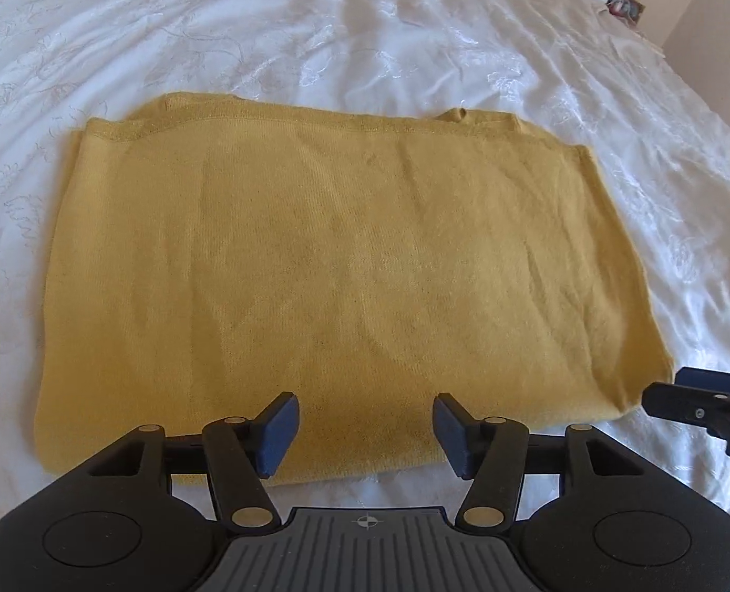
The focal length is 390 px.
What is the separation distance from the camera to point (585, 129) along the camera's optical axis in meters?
0.356

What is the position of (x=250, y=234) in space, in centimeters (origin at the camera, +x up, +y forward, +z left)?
(3.5, 21.3, 6.4)

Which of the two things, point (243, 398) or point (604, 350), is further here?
point (604, 350)

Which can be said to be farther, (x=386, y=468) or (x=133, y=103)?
(x=133, y=103)

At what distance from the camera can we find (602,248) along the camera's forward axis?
0.873 ft

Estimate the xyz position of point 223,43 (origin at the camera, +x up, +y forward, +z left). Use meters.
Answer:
(0.248, 0.305, 0.137)

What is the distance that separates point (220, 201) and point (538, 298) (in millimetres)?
206

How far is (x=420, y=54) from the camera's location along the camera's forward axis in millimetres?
345

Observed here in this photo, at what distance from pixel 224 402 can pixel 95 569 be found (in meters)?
0.136

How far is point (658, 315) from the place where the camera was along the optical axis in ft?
0.828

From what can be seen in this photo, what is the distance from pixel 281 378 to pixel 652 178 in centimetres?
45.3

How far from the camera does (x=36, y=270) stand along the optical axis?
176 millimetres

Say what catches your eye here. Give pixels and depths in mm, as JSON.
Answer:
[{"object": "mustard-yellow knit garment", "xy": [339, 276], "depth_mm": 212}, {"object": "white bedspread", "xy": [423, 41], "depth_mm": 360}]

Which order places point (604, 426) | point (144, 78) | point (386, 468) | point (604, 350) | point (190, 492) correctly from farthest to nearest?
1. point (144, 78)
2. point (604, 350)
3. point (604, 426)
4. point (386, 468)
5. point (190, 492)

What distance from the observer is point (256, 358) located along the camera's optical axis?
18.4cm

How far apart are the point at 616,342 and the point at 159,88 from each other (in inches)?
15.88

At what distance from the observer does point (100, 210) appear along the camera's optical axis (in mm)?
199

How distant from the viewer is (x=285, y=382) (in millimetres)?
181
